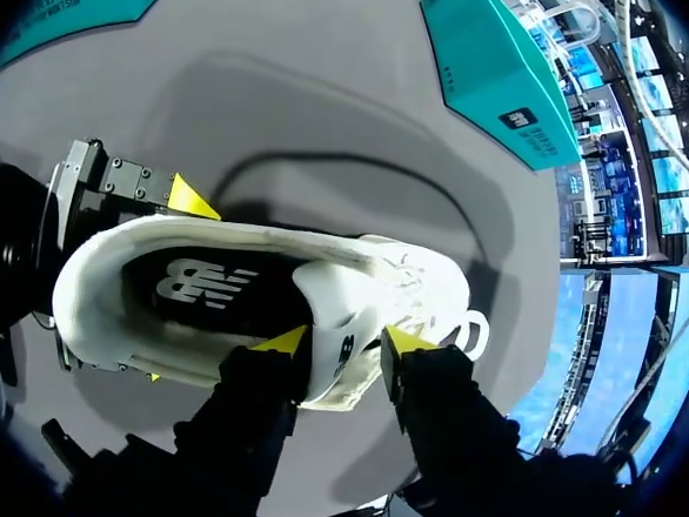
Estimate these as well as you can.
Query: Looking at this photo, what's the depth of the surface at (500, 91)? I need it in m. Leave out the unit.
Result: 0.219
Query: Between the surface at (216, 142) and the surface at (322, 187), which is nearer the lens?
Result: surface at (216, 142)
Query: At what distance from the camera does the surface at (313, 53) appear? I need it in m. Leave out the unit.
Result: 0.191
Query: Depth estimate for the surface at (243, 178), please. I need it in m. Leave out the unit.
Result: 0.173
Query: Of the surface at (227, 192) and the surface at (536, 190), is the latter farther from the camera?
Result: yes
